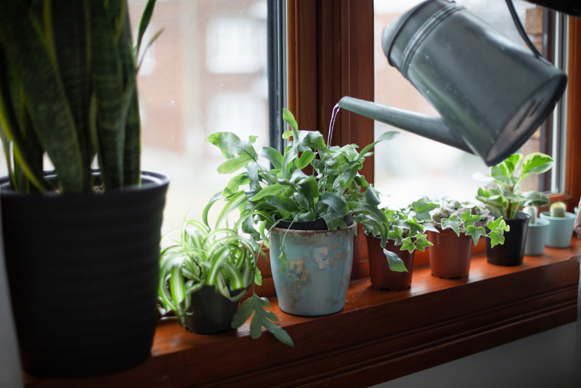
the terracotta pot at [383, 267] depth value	107.2 centimetres.
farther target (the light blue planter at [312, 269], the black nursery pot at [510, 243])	The black nursery pot.
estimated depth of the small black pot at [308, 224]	91.7 centimetres.
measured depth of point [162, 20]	96.2 centimetres.
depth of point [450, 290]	110.8 centimetres.
